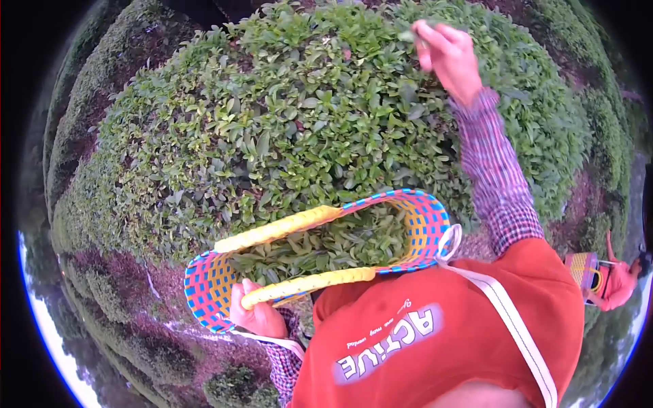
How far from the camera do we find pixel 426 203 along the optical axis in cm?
36.1

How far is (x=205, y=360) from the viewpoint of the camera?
1.801m

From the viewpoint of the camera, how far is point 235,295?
0.219 meters

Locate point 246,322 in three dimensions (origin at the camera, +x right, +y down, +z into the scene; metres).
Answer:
(-0.120, 0.140, 0.221)

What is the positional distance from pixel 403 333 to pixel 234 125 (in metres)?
0.463

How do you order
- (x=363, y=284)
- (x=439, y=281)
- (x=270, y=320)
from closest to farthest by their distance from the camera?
(x=270, y=320), (x=439, y=281), (x=363, y=284)

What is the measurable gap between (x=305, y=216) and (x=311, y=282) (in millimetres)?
65

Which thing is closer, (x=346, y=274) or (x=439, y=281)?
(x=346, y=274)

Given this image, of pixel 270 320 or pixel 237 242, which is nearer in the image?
pixel 237 242

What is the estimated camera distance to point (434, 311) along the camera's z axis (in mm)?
198

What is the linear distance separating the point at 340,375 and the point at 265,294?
0.119 meters

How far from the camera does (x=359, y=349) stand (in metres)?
0.201

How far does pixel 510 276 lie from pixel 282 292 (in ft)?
0.764

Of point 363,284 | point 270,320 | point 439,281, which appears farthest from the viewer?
point 363,284

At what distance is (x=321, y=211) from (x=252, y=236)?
78 mm

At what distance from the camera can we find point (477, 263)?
0.237 m

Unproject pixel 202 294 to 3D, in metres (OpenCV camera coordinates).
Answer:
(-0.286, 0.171, 0.341)

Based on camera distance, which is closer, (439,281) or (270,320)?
(270,320)

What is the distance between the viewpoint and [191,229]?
47.9 cm

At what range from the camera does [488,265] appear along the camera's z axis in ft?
0.689

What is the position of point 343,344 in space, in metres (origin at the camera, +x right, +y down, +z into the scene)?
(0.004, 0.159, 0.215)

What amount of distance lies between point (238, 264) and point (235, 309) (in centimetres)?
24.3

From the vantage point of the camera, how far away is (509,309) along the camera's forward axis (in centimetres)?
10.8
